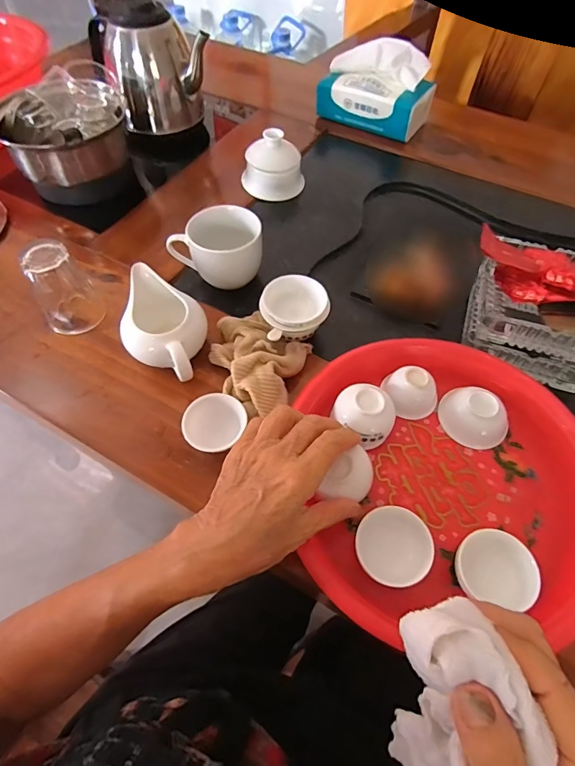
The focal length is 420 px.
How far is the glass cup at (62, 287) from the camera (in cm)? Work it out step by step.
Edge pixels: (39, 240), (85, 332)
Actual size ≈ 10.5 cm
Size in pixels = √((85 - 39)² + (332 - 240)²) = 103 px
Distance = focal length × actual size / size in pixels = 420 × 10.5 / 103 = 42.8 cm
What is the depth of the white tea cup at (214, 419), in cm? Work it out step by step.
Edge pixels: (180, 423), (247, 423)
Actual size ≈ 5.8 cm
Size in pixels = 247 - 180 = 67 px
Distance = focal length × actual size / size in pixels = 420 × 5.8 / 67 = 36.4 cm
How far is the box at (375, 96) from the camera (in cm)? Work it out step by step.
Edge pixels: (319, 81), (428, 115)
Actual size ≈ 17.3 cm
Size in pixels = √((428 - 319)² + (115 - 81)²) = 114 px
Distance = focal length × actual size / size in pixels = 420 × 17.3 / 114 = 63.7 cm
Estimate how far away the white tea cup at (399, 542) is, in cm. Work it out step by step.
Edge pixels: (396, 506), (396, 588)
Actual size ≈ 6.2 cm
Size in pixels = 588 - 506 = 82 px
Distance = focal length × actual size / size in pixels = 420 × 6.2 / 82 = 31.8 cm
